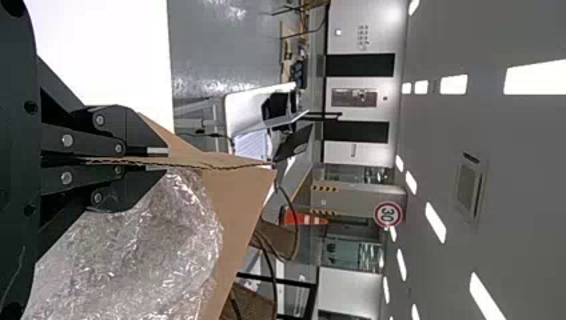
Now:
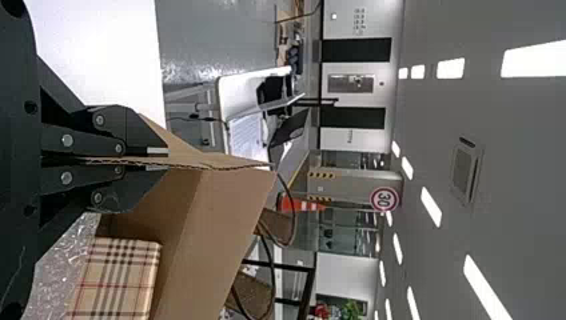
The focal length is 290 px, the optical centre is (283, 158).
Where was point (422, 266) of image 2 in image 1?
[427, 283]
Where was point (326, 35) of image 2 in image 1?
[330, 50]
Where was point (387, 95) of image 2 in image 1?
[391, 109]
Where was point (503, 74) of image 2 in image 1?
[506, 91]
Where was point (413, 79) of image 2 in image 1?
[416, 94]
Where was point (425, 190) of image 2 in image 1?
[429, 205]
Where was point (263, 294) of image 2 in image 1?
[265, 309]
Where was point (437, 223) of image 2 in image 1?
[441, 239]
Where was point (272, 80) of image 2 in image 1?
[277, 96]
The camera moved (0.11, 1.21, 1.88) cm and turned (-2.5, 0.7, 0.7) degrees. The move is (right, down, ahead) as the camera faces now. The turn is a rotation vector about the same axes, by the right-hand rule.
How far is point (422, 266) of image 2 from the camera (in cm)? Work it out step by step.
Same point in image 1: (427, 283)
Lens distortion: small
Without the rotation = (427, 283) rotated by (2.5, -0.7, -0.7) degrees = (422, 266)
Shift in x = 422 - 422 = 0 px, too small to triangulate
Depth by eye ≈ 551.4 cm
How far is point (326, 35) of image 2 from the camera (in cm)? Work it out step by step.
Same point in image 1: (330, 50)
Lens distortion: small
Without the rotation = (330, 50) rotated by (2.5, -0.7, -0.7) degrees = (326, 35)
Shift in x = 326 - 326 = 0 px, too small to triangulate
Depth by eye ≈ 937.9 cm
